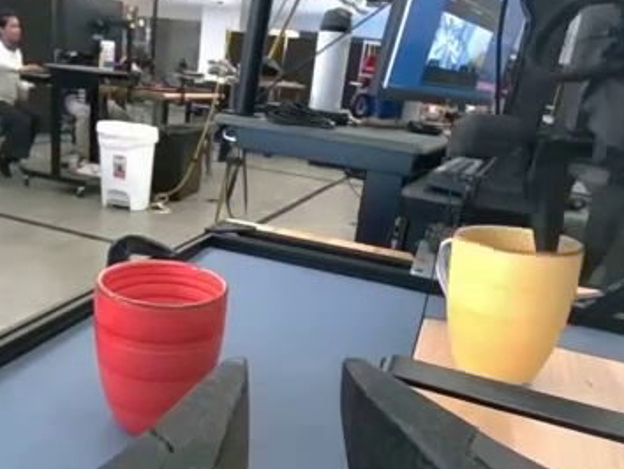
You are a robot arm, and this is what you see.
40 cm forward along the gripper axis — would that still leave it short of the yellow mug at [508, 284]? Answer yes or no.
no
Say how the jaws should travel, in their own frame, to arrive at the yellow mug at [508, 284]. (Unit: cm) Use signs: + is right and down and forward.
+17.0, +8.0, +27.0
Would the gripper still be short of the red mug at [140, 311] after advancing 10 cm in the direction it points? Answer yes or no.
yes
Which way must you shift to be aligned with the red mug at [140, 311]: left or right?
left
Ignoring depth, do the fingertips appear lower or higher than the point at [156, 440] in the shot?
higher
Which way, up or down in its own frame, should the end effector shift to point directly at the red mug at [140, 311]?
down
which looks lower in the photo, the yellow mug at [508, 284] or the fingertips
the fingertips
